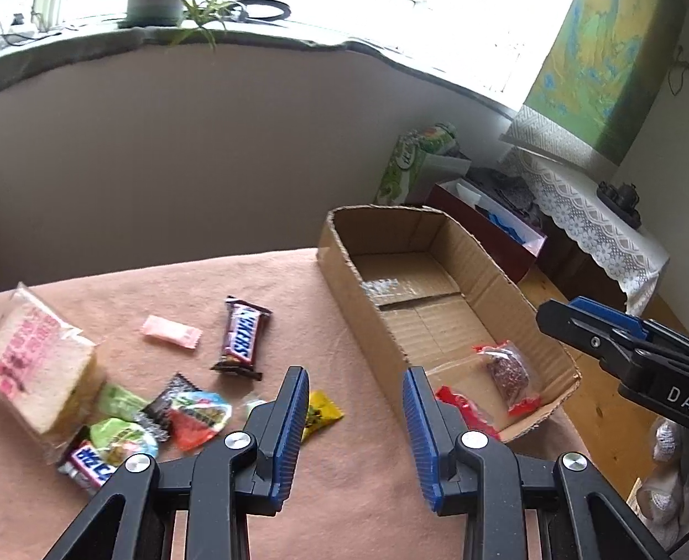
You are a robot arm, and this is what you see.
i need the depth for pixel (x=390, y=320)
326 mm
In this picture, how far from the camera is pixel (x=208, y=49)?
483 mm
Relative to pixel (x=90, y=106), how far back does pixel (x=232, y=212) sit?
351 mm
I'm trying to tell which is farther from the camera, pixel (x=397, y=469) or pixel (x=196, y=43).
Pixel (x=196, y=43)
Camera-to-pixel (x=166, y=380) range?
221 mm
